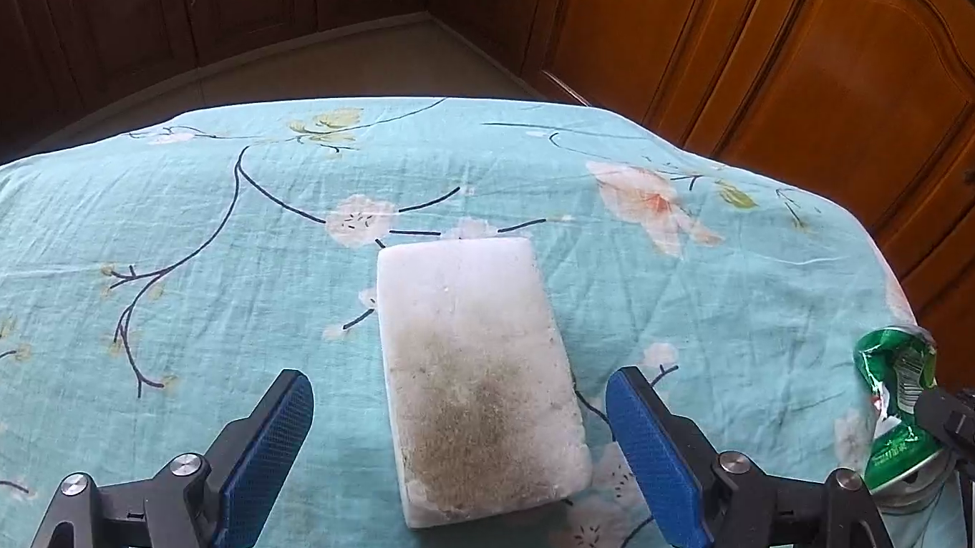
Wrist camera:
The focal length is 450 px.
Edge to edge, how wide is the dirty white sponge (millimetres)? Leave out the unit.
43
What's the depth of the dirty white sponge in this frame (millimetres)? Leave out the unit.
94
